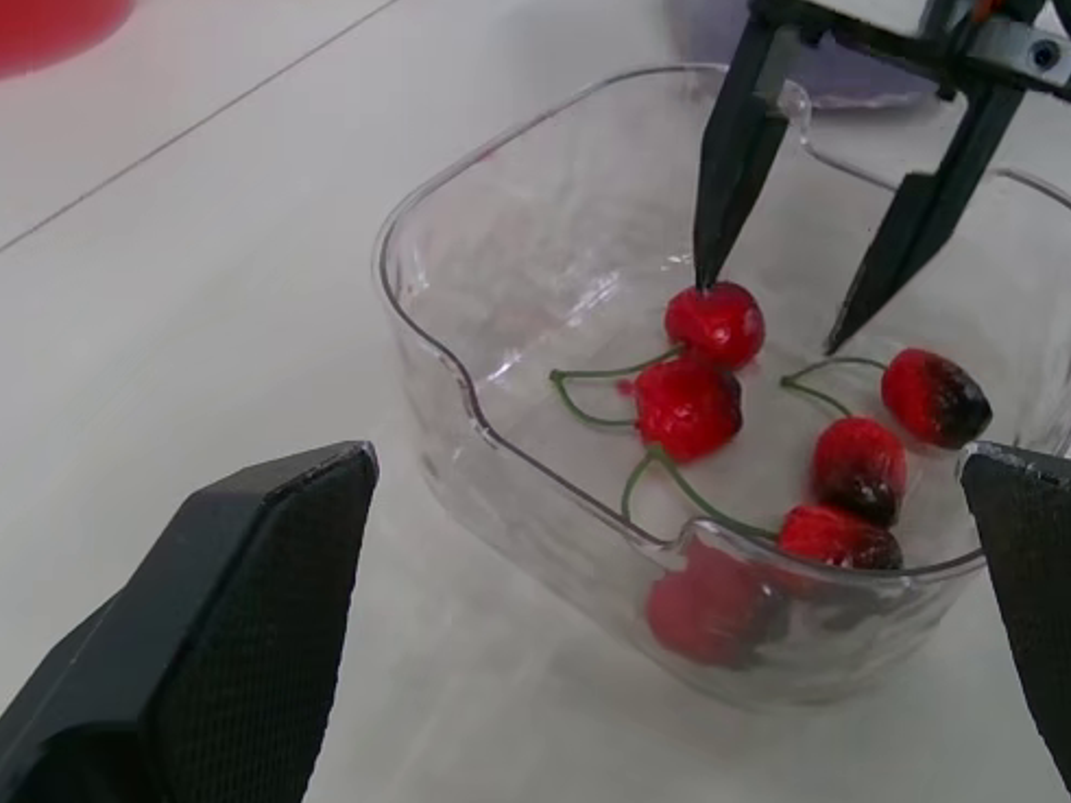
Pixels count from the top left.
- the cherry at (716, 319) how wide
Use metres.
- 0.031 m.
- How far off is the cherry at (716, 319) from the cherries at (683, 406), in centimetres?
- 3.3 cm.
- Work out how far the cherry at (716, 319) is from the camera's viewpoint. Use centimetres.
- 25.6 cm.
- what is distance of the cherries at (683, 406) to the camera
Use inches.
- 9.4 in.
